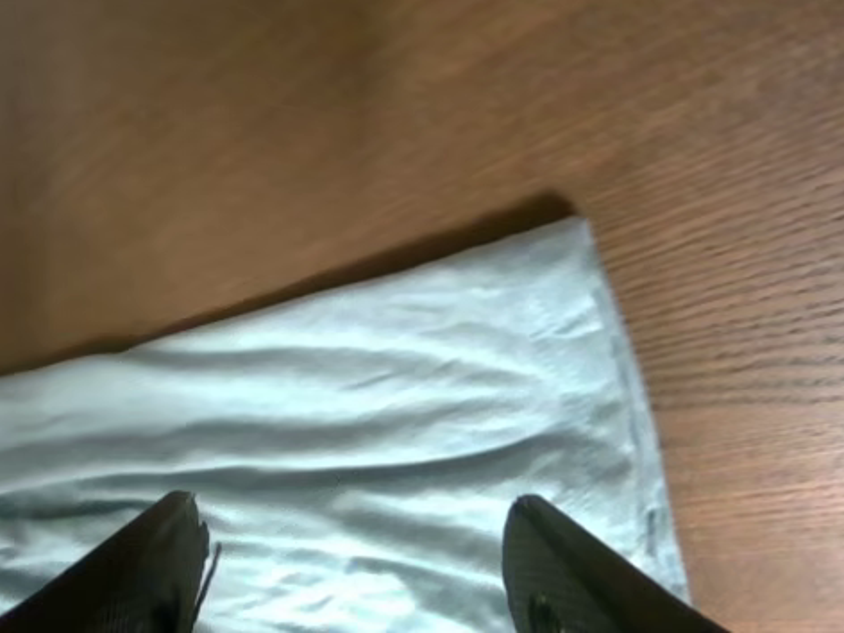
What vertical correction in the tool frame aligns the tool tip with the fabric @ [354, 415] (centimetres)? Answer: Down: 6.3 cm
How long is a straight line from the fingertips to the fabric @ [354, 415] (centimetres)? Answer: Around 13.5 cm
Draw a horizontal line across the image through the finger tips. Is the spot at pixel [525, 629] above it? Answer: No
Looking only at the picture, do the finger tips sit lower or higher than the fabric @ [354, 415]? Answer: Lower
